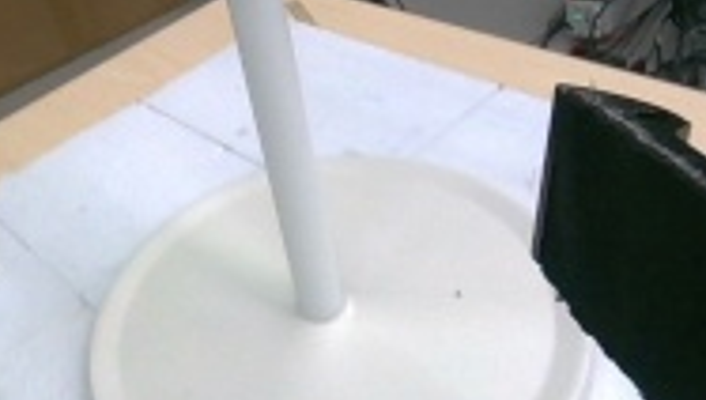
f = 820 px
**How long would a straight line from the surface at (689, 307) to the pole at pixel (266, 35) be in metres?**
0.210 meters

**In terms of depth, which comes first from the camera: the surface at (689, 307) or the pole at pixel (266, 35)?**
the surface at (689, 307)

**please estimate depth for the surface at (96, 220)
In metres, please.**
0.450 meters

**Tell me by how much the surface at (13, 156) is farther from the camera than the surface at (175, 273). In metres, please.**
0.141 meters

